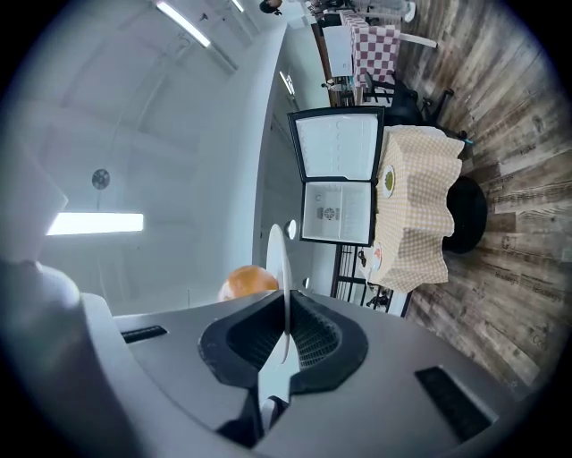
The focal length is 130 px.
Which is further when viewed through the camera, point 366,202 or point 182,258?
point 182,258

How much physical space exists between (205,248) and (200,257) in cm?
25.9

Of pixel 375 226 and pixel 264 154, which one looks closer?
pixel 375 226

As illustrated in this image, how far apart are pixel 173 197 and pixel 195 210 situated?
1.651ft

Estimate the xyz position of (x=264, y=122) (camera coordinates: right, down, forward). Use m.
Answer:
(-0.387, -1.748, 1.930)

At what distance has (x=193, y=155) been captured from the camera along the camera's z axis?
229.4cm

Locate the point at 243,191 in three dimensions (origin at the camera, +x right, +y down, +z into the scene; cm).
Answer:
(-69.5, -54.5, 206.6)

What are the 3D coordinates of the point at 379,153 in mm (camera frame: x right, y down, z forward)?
(478, -376, 571)

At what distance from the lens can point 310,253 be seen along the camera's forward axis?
4.682 meters

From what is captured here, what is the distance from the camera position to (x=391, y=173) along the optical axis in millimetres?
510

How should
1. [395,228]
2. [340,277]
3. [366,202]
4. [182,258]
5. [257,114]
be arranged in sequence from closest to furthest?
[395,228]
[366,202]
[340,277]
[257,114]
[182,258]

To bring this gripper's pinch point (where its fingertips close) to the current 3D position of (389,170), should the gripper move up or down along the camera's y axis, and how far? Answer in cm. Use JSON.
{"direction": "up", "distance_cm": 32.2}

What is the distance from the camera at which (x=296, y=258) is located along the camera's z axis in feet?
15.196

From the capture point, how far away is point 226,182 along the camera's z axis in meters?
2.201

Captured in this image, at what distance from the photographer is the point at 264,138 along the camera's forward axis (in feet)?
6.546

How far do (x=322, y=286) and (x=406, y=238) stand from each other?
15.634 ft

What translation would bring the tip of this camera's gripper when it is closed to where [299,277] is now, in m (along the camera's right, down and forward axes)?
(0.481, 1.874, 4.721)

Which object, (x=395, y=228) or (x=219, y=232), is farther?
(x=219, y=232)

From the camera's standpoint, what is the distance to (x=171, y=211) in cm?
208.9

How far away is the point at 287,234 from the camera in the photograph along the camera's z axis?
3.644m

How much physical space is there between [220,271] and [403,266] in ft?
8.523

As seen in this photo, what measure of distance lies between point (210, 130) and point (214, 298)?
11.700 ft

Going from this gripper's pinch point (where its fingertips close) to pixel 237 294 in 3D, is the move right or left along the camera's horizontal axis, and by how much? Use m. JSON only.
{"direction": "left", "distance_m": 0.038}

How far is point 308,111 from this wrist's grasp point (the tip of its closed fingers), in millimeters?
751

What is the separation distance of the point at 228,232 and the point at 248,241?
444mm

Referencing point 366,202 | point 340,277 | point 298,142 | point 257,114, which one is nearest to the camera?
point 298,142

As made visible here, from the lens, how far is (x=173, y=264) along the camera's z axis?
7.082ft
